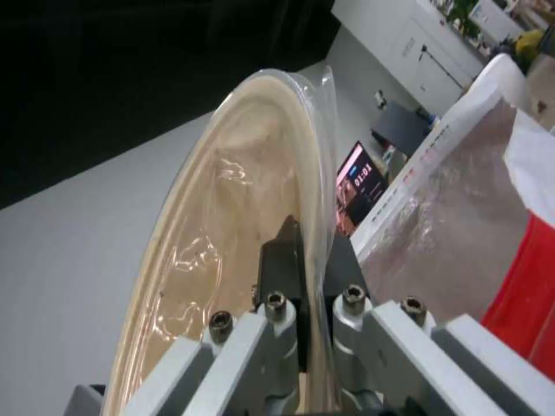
The z-distance from the camera to point column 500, row 242 is 34.5 centimeters.
When point column 411, row 128 and point column 498, row 228 are compared by camera distance, the farther is point column 411, row 128.
In this image, the depth of point column 461, row 201 is roughly 38.2 centimeters.
Relative to the camera, point column 496, row 207 sits at a depth of 36.0 centimeters.
Measured point to point, point column 358, row 185 and point column 496, row 207 are 106.8 centimeters apart.
